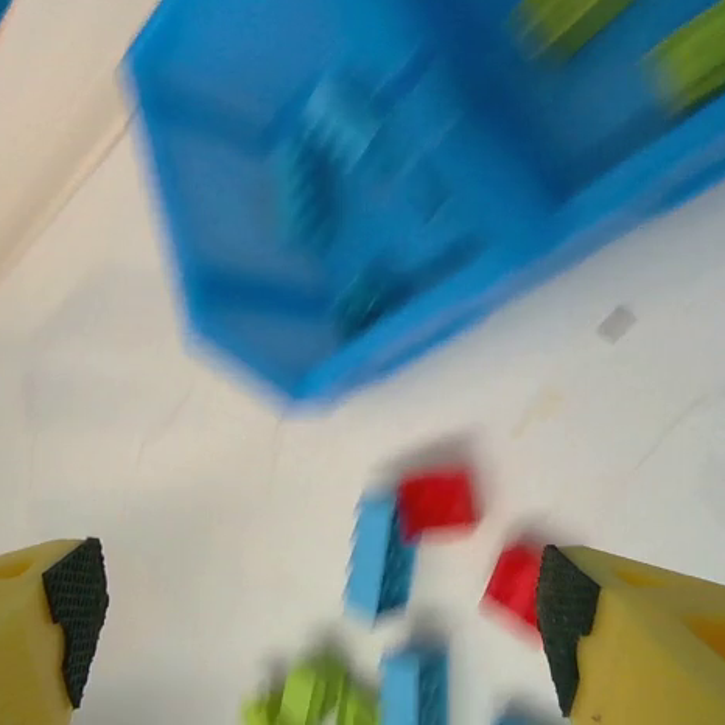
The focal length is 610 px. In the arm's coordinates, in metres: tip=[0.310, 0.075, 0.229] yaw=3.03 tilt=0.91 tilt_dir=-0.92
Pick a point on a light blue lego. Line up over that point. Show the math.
Light blue lego: at (414, 671)
Going straight down, the gripper lands at: (665, 489)
Gap right in the picture ≈ -0.108 m
Gap up in the picture ≈ -0.091 m
Picture right, in the arm's axes = (cos(yaw), sin(yaw)) = (cos(3.03), sin(3.03)) = (-0.994, 0.111)
Picture up, in the arm's axes = (-sin(yaw), cos(yaw)) = (-0.111, -0.994)
Move = gap right * picture right + gap up * picture up = -0.108 * (-0.994, 0.111) + (-0.091) * (-0.111, -0.994) = (0.117, 0.078) m
New position = tip + move = (0.310, 0.075) + (0.117, 0.078) = (0.427, 0.153) m
Length of the move = sqrt(0.117^2 + 0.078^2) = 0.141 m
Already lined up (within 0.02 m)? 0.141 >= 0.02, so no
